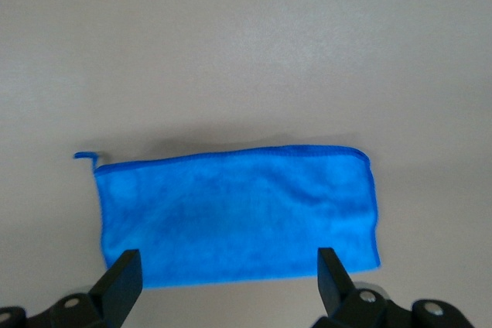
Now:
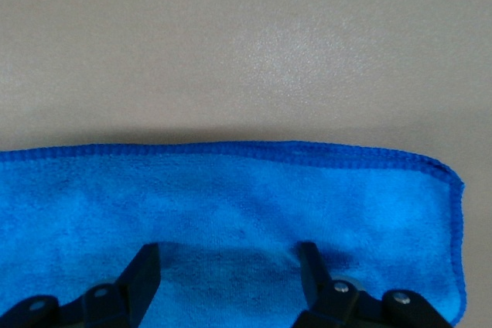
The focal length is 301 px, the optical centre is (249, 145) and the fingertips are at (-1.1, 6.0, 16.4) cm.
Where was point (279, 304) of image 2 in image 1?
[289, 223]
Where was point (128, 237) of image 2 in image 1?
[215, 196]
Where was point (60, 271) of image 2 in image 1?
[184, 213]
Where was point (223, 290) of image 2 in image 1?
[261, 217]
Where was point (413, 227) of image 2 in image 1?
[351, 182]
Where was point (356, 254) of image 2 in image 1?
[324, 197]
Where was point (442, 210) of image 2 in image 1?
[364, 172]
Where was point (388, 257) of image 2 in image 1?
[340, 197]
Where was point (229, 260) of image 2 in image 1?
[263, 203]
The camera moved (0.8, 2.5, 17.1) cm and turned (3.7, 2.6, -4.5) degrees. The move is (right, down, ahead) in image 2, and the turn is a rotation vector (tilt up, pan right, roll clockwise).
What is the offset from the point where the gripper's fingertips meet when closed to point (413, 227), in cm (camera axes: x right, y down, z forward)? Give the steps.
In image 1: (351, 182)
Lens distortion: small
Without the rotation = (351, 182) rotated by (-3.7, -2.6, 4.5) degrees = (333, 209)
Parallax in x = 333 - 413 = -80 px
Pixels from centre = 333 - 249 = 84 px
Depth = (focal length · move right - pixels from centre · move ahead) / parallax = (301 · 0.8 - 84 · 17.1) / (-80) = (240.8 - 1436.4) / (-80) = -1195.6 / (-80) = 14.9 cm
Right of the camera ≈ 8.2 cm
Down from the camera ≈ 4.2 cm
From the fingertips = (right, down, depth) - fingertips = (8.2, 4.2, 14.9) - (-1.1, 6.0, 16.4) = (9.3, -1.8, -1.5) cm
Is that point where the fingertips would close? no
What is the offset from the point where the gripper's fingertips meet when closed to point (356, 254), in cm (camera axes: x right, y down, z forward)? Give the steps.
In image 1: (324, 197)
Lens distortion: small
Without the rotation = (324, 197) rotated by (-3.7, -2.6, 4.5) degrees = (306, 222)
Parallax in x = 306 - 356 = -50 px
Pixels from centre = 306 - 249 = 57 px
Depth = (focal length · move right - pixels from centre · move ahead) / parallax = (301 · 0.8 - 57 · 17.1) / (-50) = (240.8 - 974.7) / (-50) = -733.9 / (-50) = 14.7 cm
Right of the camera = (x - centre x) · depth / focal length = (356 - 249) · 14.7 / 301 = 5.2 cm
Down from the camera = (y - centre y) · depth / focal length = (254 - 145) · 14.7 / 301 = 5.3 cm
From the fingertips = (right, down, depth) - fingertips = (5.2, 5.3, 14.7) - (-1.1, 6.0, 16.4) = (6.3, -0.7, -1.7) cm
Is that point where the fingertips would close? no
